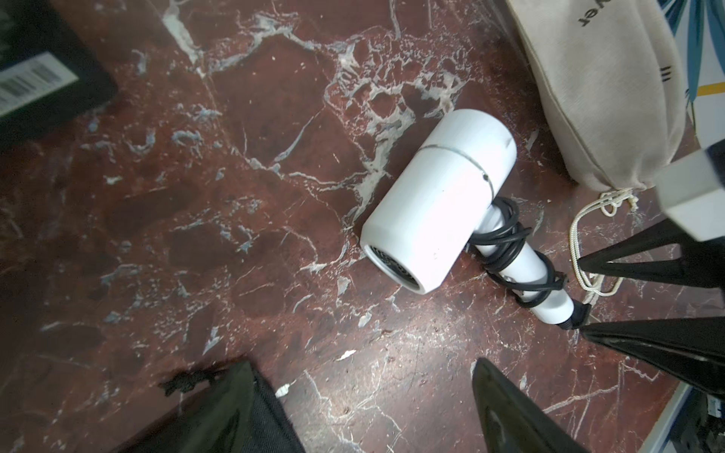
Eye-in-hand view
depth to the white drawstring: 0.311 m
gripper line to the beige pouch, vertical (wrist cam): 0.115 m up
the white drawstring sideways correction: 0.305 m to the right
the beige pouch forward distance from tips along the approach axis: 0.214 m
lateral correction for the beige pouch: 0.223 m to the right
